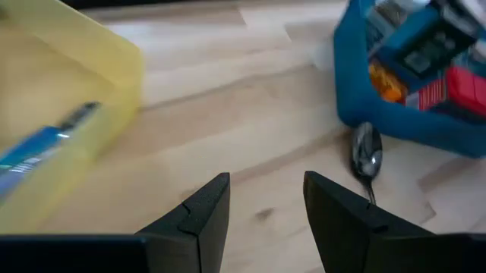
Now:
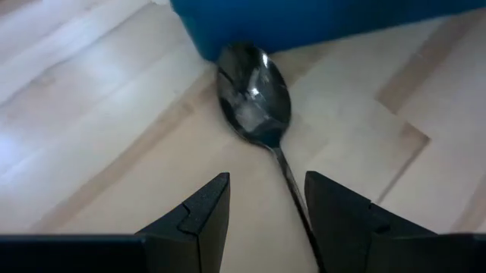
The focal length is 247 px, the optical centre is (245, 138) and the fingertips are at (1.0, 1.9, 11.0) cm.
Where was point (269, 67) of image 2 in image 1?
[380, 141]
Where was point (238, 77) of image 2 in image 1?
[369, 140]
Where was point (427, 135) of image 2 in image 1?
[435, 212]
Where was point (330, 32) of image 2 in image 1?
[407, 136]
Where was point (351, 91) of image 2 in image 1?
[406, 172]
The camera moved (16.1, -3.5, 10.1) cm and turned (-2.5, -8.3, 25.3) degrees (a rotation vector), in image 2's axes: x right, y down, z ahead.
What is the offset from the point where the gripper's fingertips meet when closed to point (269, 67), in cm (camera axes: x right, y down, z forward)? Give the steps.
Match in image 1: (380, 141)
Lens distortion: small
Corrected for the turn = (380, 141) rotated by (2.5, 8.3, -25.3) degrees = (415, 58)
Disparity in x = 415 - 269 = 146 px
Pixels from centre = 415 - 245 = 170 px
Depth = (focal length × move right - pixels from centre × move ahead) / disparity = (247 × 16.1 - 170 × 10.1) / 146 = (3976.7 - 1717) / 146 = 2259.7 / 146 = 15.5 cm
Right of the camera = (x - centre x) × depth / focal length = (269 - 245) × 15.5 / 247 = 1.5 cm
Down from the camera = (y - centre y) × depth / focal length = (67 - 138) × 15.5 / 247 = -4.5 cm
From the fingertips = (right, down, depth) - fingertips = (1.5, -4.5, 15.5) - (1.0, 1.9, 11.0) = (0.5, -6.4, 4.5) cm
Between the fingers? no
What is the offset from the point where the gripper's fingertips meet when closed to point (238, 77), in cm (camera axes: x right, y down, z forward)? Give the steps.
Match in image 1: (369, 140)
Lens distortion: small
Corrected for the turn = (369, 140) rotated by (2.5, 8.3, -25.3) degrees = (402, 63)
Disparity in x = 402 - 238 = 164 px
Pixels from centre = 402 - 245 = 157 px
Depth = (focal length × move right - pixels from centre × move ahead) / disparity = (247 × 16.1 - 157 × 10.1) / 164 = (3976.7 - 1585.7) / 164 = 2391 / 164 = 14.6 cm
Right of the camera = (x - centre x) × depth / focal length = (238 - 245) × 14.6 / 247 = -0.4 cm
Down from the camera = (y - centre y) × depth / focal length = (77 - 138) × 14.6 / 247 = -3.6 cm
From the fingertips = (right, down, depth) - fingertips = (-0.4, -3.6, 14.6) - (1.0, 1.9, 11.0) = (-1.4, -5.5, 3.6) cm
Between the fingers? no
